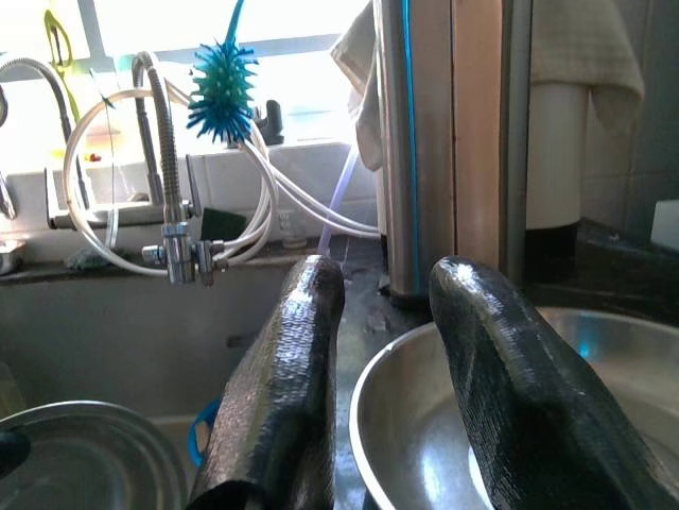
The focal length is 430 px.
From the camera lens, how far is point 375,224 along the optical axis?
54.4 cm

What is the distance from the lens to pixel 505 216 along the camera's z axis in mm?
314

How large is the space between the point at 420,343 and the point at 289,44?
44.9cm

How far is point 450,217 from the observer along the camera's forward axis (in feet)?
1.04

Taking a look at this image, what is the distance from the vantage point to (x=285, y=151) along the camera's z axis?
55.1 centimetres

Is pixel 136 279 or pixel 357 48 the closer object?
pixel 357 48

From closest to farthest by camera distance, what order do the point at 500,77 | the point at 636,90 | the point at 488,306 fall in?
the point at 488,306 → the point at 500,77 → the point at 636,90

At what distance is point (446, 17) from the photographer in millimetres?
281

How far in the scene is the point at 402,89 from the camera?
0.997ft

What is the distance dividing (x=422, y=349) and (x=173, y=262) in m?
0.24

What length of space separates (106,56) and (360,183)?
1.191 feet

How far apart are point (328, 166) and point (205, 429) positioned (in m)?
0.35

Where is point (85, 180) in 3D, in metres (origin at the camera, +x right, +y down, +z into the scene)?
(-0.319, -0.087, 0.532)

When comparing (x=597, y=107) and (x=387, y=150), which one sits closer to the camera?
(x=387, y=150)

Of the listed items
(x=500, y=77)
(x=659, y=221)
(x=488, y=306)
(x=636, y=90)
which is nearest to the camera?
(x=488, y=306)

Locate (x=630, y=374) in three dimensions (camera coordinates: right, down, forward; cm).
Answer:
(14.3, 6.1, 20.5)

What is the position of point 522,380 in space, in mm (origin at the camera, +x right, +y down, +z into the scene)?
(26, 19, 59)

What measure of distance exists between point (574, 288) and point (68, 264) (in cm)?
58.4

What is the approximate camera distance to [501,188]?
0.31 metres

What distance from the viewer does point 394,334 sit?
0.31m

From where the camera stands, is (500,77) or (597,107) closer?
(500,77)

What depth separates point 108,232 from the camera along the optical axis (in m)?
0.49
